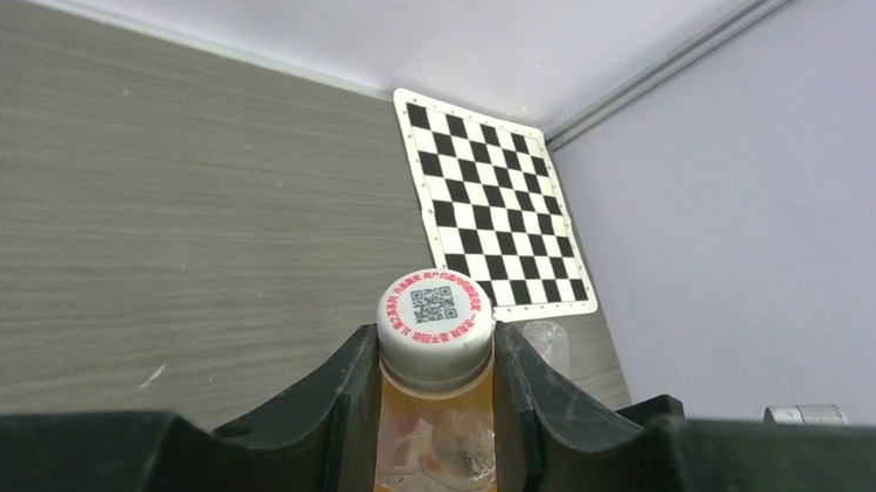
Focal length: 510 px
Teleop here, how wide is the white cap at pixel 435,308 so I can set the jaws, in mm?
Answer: 29
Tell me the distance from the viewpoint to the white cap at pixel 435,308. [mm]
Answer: 129
